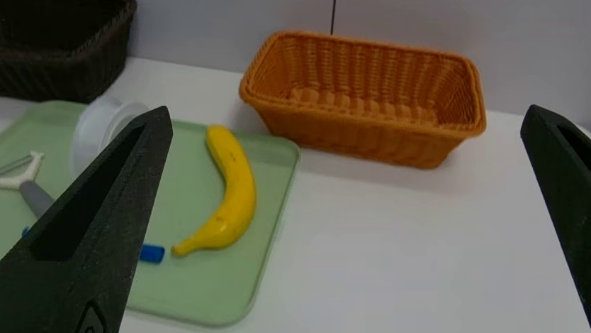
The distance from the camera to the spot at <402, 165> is 58cm.
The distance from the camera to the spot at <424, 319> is 43cm.
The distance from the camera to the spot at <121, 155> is 10cm.
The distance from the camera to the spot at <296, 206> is 53cm.
